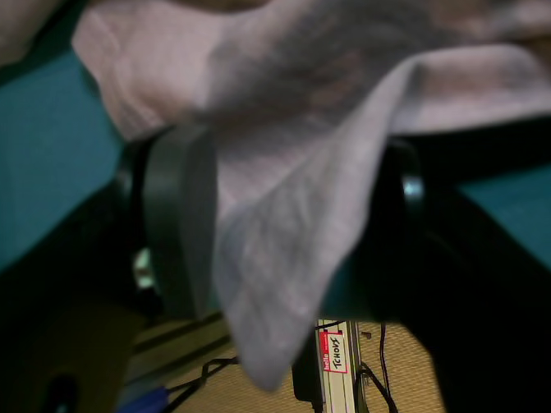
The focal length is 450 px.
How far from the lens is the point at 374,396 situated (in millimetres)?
866

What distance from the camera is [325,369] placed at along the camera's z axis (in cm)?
86.1

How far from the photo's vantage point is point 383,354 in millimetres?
852

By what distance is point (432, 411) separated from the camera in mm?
815
